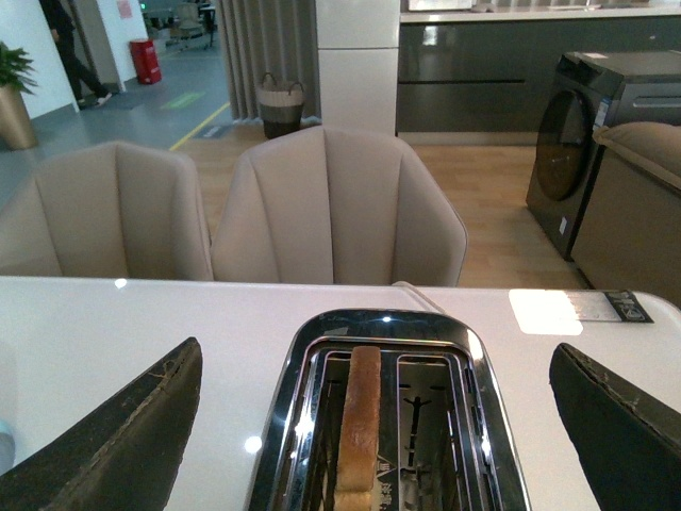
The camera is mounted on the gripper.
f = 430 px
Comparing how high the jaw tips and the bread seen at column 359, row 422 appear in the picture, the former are higher.
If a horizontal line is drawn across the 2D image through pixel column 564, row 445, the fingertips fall above it.
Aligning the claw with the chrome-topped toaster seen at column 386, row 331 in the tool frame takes 2.7 centimeters right and 14.0 centimeters down.
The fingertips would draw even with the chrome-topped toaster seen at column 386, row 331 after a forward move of 17.8 centimeters.
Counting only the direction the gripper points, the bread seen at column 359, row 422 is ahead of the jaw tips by 6.5 centimeters.
